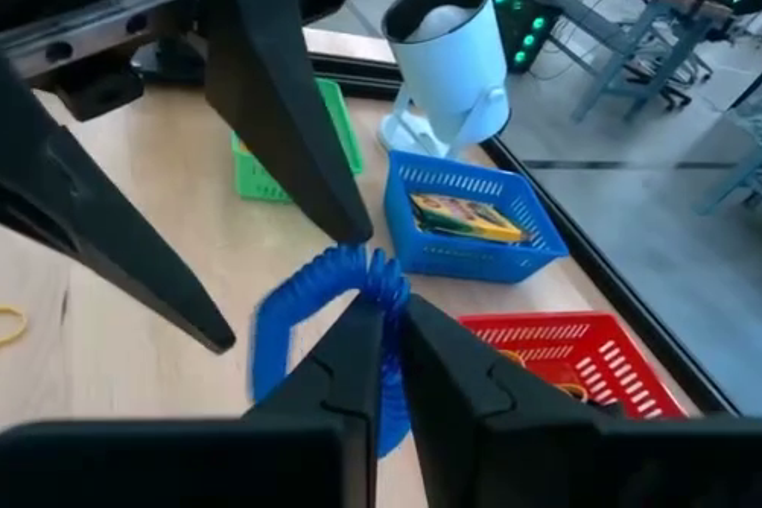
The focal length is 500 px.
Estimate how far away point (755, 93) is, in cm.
392.3
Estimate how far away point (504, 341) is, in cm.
36.5
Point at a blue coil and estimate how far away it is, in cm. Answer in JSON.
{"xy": [338, 273], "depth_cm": 10.6}
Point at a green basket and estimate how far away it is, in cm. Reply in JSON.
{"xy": [256, 186], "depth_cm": 42.7}
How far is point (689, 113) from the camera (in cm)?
399.3
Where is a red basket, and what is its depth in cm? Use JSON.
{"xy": [574, 347], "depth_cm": 40.3}
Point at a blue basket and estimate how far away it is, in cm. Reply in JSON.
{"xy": [432, 254], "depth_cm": 41.6}
